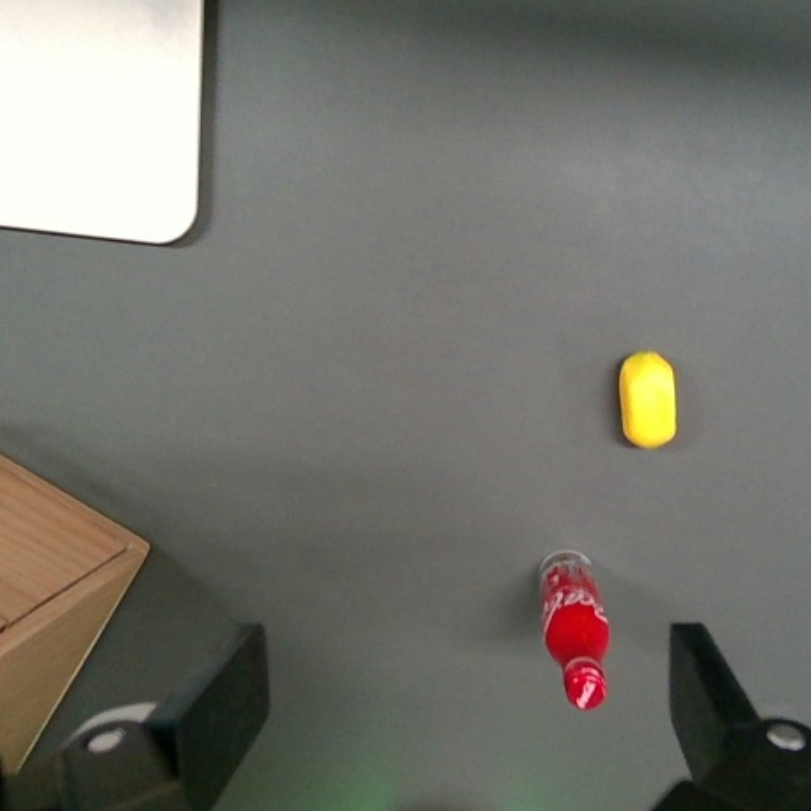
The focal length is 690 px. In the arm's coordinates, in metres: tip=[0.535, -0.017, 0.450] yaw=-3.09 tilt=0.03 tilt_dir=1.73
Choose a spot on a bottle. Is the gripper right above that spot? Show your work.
Bottle: at (575, 627)
Spot straight below the gripper: (493, 378)
Gap right in the image ≈ 0.059 m
Gap up in the image ≈ -0.172 m
Image right, in the arm's axes = (cos(yaw), sin(yaw)) = (cos(-3.09), sin(-3.09)) = (-0.999, -0.052)
Image up, in the arm's axes = (-sin(yaw), cos(yaw)) = (0.052, -0.999)
Move = gap right × image right + gap up × image up = 0.059 × (-0.999, -0.052) + (-0.172) × (0.052, -0.999) = (-0.068, 0.169) m
Target = tip + move = (0.535, -0.017) + (-0.068, 0.169) = (0.467, 0.152) m
Distance to move = √((-0.068)² + 0.169²) = 0.182 m
Lined up (within 0.02 m)? 0.182 ≥ 0.02, so no
